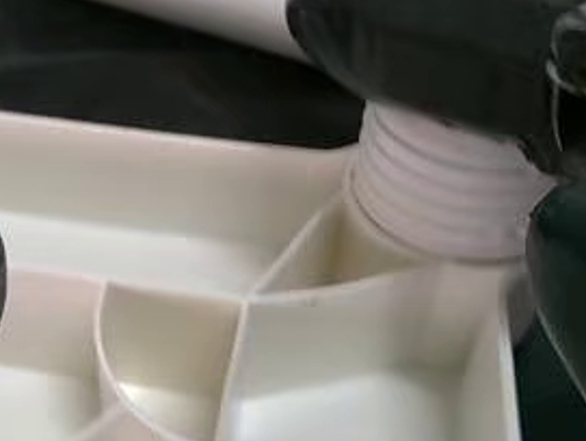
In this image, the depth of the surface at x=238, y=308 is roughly 17.6 centimetres.
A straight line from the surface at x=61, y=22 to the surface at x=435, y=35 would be 20.5 centimetres long.
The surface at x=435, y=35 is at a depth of 14.3 centimetres.
